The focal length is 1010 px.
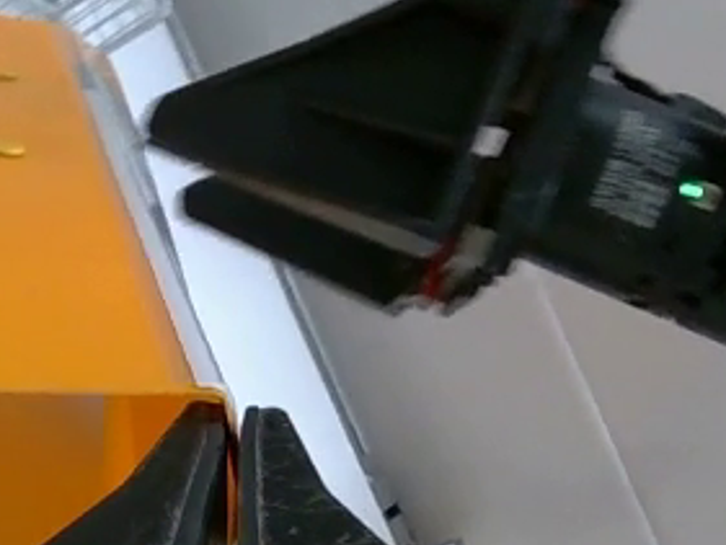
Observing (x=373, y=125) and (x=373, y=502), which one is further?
(x=373, y=502)

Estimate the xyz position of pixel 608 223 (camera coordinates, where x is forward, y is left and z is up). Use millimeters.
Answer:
(283, -66, 13)

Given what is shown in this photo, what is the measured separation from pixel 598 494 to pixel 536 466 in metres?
0.045

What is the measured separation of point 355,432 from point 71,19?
1.090 feet

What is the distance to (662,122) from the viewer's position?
0.287m

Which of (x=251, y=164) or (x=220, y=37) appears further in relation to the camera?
(x=220, y=37)

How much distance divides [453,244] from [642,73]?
0.428 m

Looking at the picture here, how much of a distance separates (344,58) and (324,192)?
3.4cm

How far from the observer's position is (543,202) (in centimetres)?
26.8

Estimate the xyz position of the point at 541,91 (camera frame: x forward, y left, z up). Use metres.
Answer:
(0.268, -0.046, 0.047)

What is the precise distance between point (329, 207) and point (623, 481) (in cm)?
50.8

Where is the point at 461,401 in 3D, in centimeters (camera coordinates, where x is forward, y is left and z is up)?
(72.3, -6.9, -9.2)

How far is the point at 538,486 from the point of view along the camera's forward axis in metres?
0.709

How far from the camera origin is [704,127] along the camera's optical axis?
11.53 inches

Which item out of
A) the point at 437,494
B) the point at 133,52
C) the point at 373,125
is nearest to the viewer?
the point at 373,125

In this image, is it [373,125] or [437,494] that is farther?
[437,494]

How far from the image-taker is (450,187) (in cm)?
23.7

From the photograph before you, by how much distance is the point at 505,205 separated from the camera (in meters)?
0.267

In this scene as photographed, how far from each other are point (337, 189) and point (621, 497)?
0.510 m

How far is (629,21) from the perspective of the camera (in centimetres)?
66.6

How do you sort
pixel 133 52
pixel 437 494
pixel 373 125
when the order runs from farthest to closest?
pixel 437 494 → pixel 133 52 → pixel 373 125

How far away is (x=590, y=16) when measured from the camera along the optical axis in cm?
27.1

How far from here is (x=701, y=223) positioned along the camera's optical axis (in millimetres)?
282
